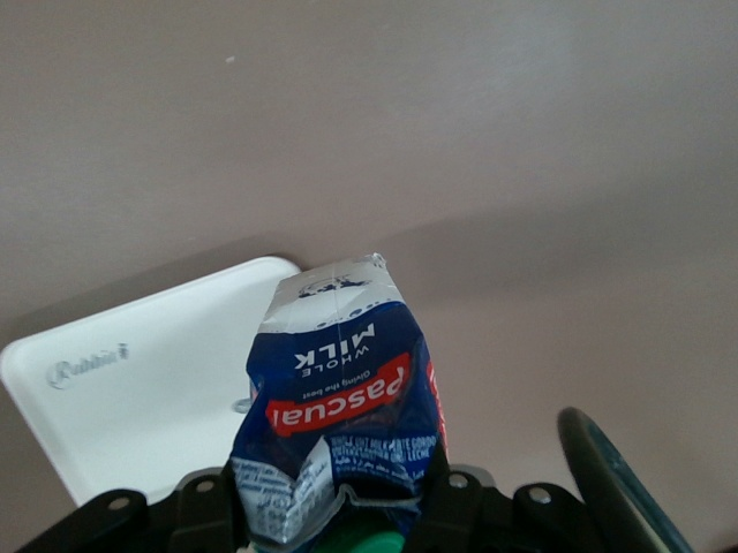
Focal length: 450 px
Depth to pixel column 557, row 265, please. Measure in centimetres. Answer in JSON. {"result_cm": 43.4}
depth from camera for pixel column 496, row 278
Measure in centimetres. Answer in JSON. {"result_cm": 43.4}
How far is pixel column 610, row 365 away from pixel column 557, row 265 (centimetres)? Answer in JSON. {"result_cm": 12.8}
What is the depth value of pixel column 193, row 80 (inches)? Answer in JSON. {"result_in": 14.9}
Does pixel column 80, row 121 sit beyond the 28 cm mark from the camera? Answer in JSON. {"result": true}
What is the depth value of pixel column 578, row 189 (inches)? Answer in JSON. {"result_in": 16.4}
